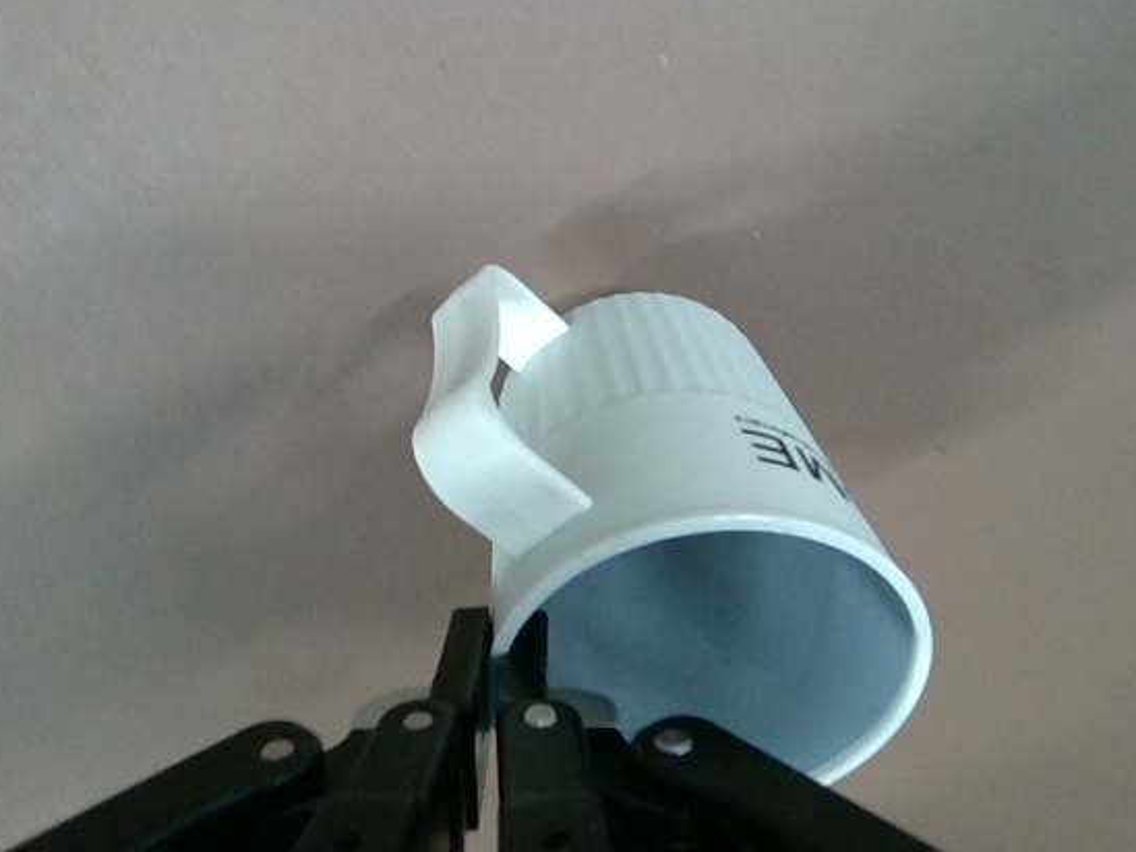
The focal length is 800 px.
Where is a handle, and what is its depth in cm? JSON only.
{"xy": [476, 464], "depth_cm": 14.2}
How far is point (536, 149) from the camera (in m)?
0.221
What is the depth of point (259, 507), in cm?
26.6
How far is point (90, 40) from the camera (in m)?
0.208
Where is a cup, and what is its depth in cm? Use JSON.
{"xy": [646, 484], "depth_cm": 14.1}
